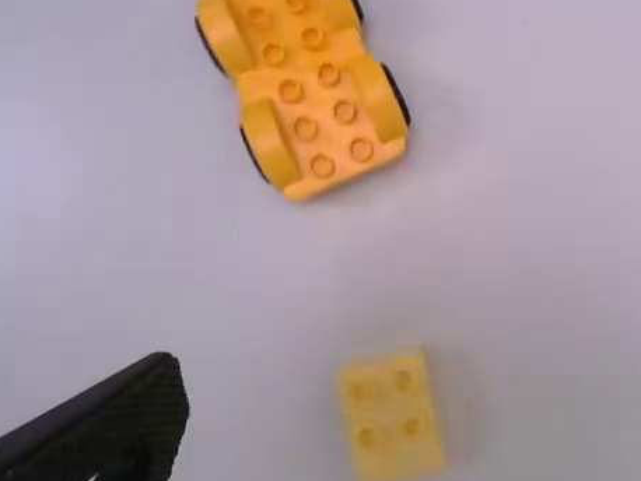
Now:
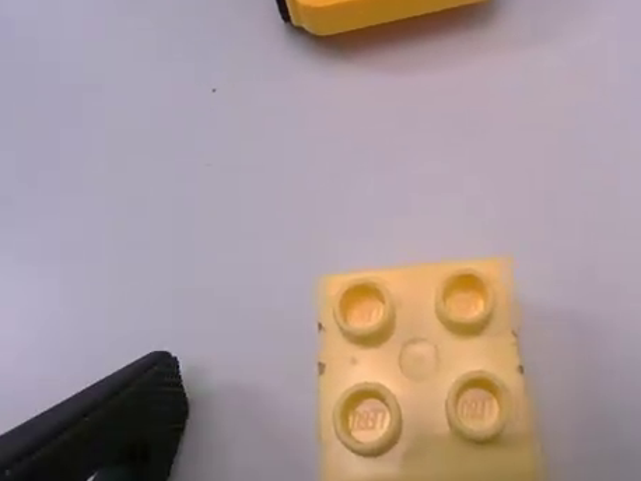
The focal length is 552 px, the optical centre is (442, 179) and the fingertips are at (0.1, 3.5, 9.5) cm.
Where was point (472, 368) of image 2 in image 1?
[409, 413]
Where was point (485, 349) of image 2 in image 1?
[414, 403]
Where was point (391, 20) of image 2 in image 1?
[343, 183]
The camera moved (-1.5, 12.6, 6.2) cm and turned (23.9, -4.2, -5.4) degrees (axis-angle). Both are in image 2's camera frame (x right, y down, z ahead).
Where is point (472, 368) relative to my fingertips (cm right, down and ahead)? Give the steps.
Match in image 1: (409, 413)
Lens distortion: small
With the camera's turn undone = (409, 413) rotated by (-23.9, 4.2, 5.4) degrees = (403, 762)
Shift in y = 762 - 368 = 394 px
Pixels from centre = 762 - 179 = 583 px
Depth = (focal length * move down - pixels from centre * move ahead) / shift = (552 * 12.6 - 583 * 6.2) / 394 = (6955.2 - 3614.6) / 394 = 3340.6 / 394 = 8.5 cm
Right of the camera = (x - centre x) * depth / focal length = (472 - 442) * 8.5 / 552 = 0.5 cm
Down from the camera = (y - centre y) * depth / focal length = (368 - 179) * 8.5 / 552 = 2.9 cm
Offset = (right, down, depth) - fingertips = (0.5, 2.9, 8.5) - (0.1, 3.5, 9.5) = (0.4, -0.6, -1.0) cm
Between the fingers? yes
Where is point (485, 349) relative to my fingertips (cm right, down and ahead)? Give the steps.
Match in image 1: (414, 403)
Lens distortion: small
With the camera's turn undone = (414, 403) rotated by (-23.9, 4.2, 5.4) degrees = (411, 745)
Shift in y = 745 - 349 = 396 px
Pixels from centre = 745 - 179 = 566 px
Depth = (focal length * move down - pixels from centre * move ahead) / shift = (552 * 12.6 - 566 * 6.2) / 396 = (6955.2 - 3509.2) / 396 = 3446 / 396 = 8.7 cm
Right of the camera = (x - centre x) * depth / focal length = (485 - 442) * 8.7 / 552 = 0.7 cm
Down from the camera = (y - centre y) * depth / focal length = (349 - 179) * 8.7 / 552 = 2.7 cm
Offset = (right, down, depth) - fingertips = (0.7, 2.7, 8.7) - (0.1, 3.5, 9.5) = (0.6, -0.8, -0.8) cm
Between the fingers? maybe
